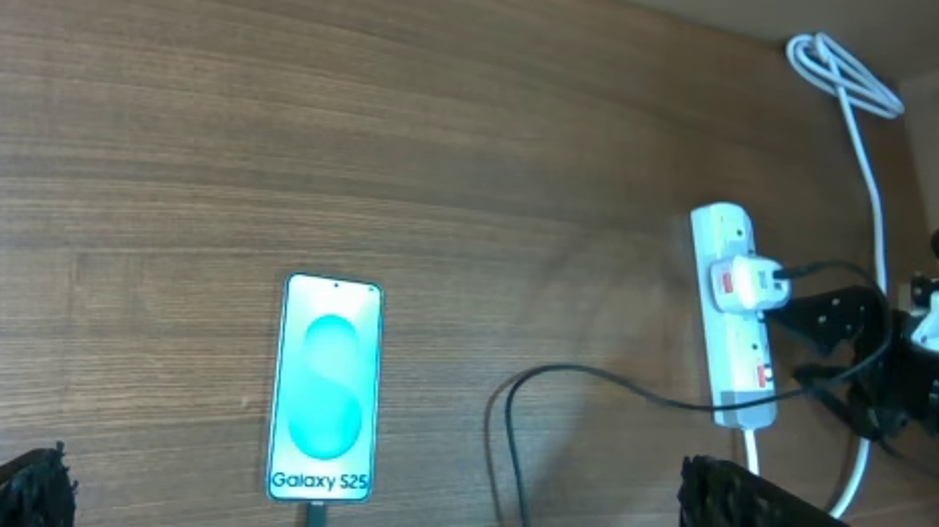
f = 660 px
Operator: Does the phone have a width larger than 10 cm? True or false?
Robot: false
Operator: I'd like the real length of the phone, please. (Unit: cm) Digits only.
Robot: 14.5
Operator: Tell me the distance from the viewpoint to the phone. (Unit: cm) Digits only.
Robot: 44.8
